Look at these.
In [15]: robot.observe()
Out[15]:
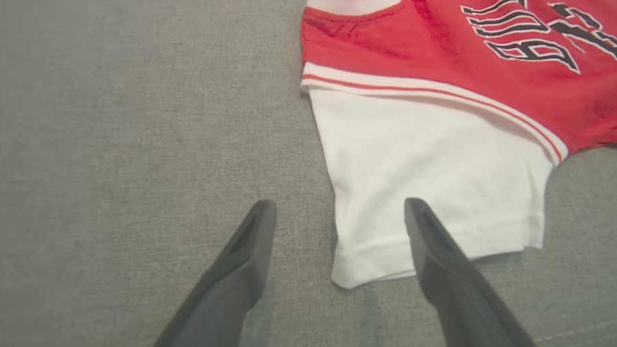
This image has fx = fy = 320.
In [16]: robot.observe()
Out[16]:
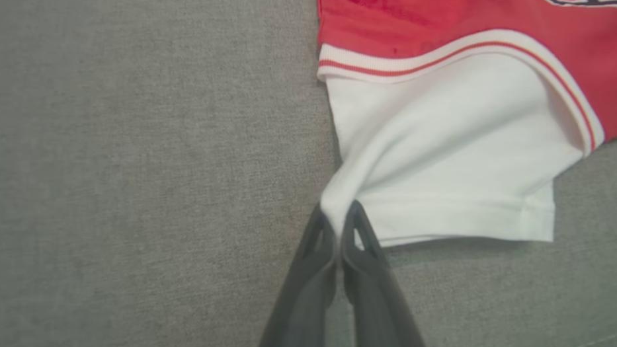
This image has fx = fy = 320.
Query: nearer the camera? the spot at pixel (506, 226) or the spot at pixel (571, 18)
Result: spot at pixel (506, 226)
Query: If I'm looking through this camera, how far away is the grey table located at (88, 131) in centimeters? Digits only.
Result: 14.8
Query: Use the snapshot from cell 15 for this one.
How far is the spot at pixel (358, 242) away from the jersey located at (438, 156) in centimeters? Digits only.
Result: 6.1
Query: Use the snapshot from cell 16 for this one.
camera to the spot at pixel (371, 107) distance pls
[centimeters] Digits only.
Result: 14.9
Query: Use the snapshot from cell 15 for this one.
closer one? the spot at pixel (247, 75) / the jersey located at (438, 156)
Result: jersey located at (438, 156)
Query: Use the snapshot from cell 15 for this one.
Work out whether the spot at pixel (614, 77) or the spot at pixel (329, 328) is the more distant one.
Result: spot at pixel (614, 77)
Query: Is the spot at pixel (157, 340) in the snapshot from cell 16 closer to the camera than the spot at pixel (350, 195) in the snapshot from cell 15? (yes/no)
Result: yes
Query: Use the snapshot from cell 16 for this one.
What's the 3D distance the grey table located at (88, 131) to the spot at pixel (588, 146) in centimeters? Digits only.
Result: 22.5
